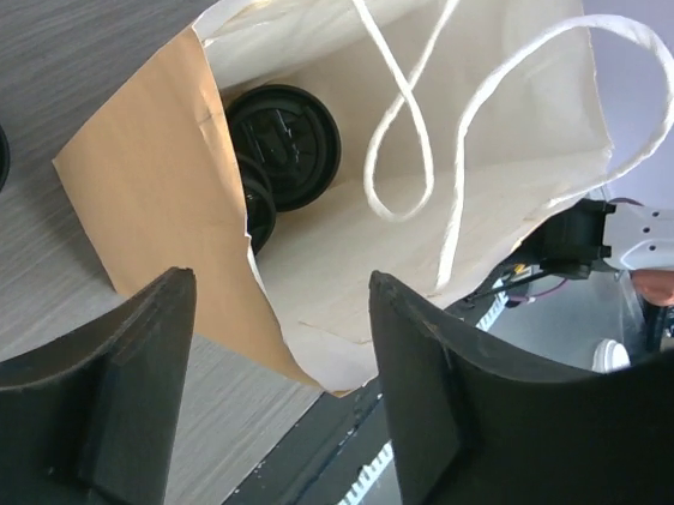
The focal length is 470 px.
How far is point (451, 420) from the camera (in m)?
0.082
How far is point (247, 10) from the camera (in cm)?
13.5
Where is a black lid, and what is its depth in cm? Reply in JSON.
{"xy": [286, 143], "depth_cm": 31.2}
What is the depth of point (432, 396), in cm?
9.4
